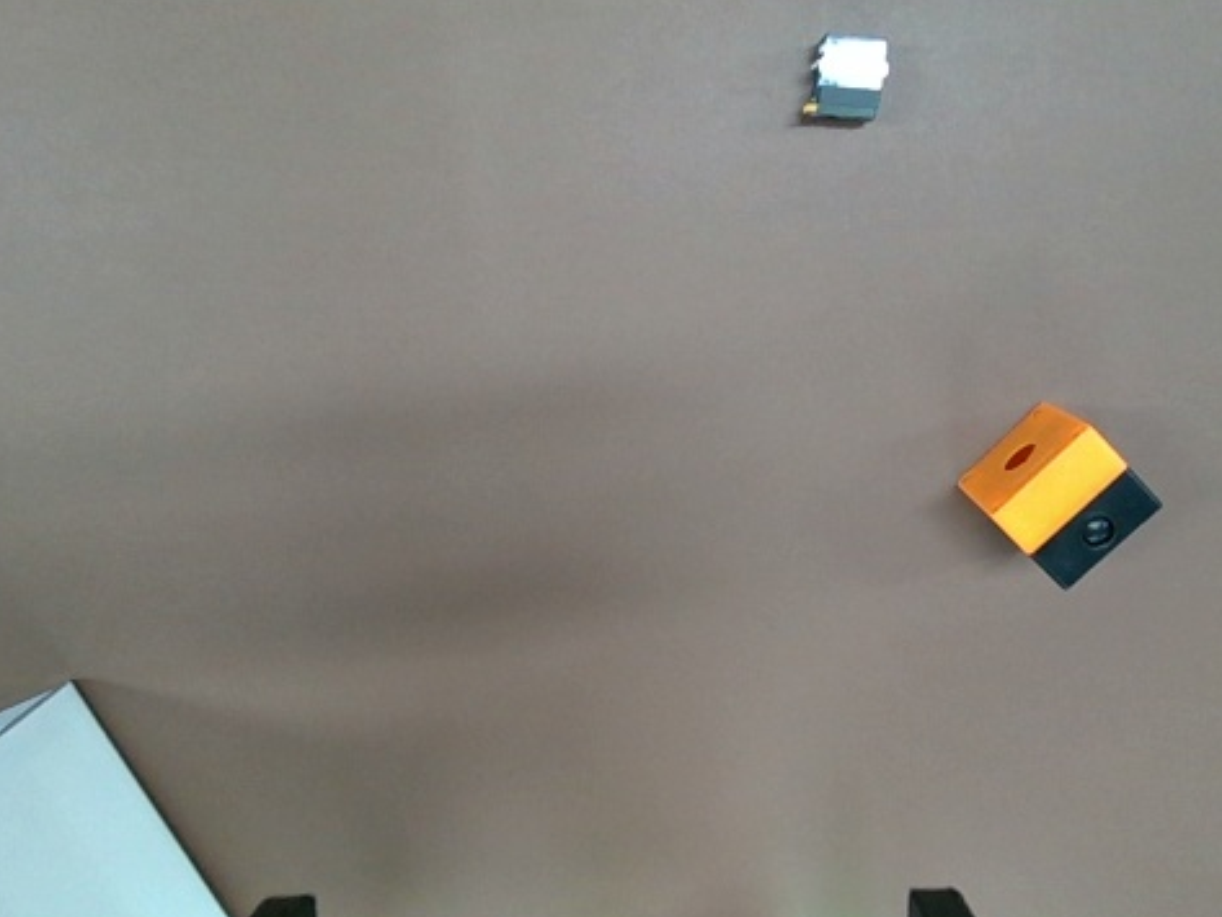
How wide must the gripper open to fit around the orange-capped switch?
~0.092m.
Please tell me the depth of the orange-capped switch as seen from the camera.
~0.544m.
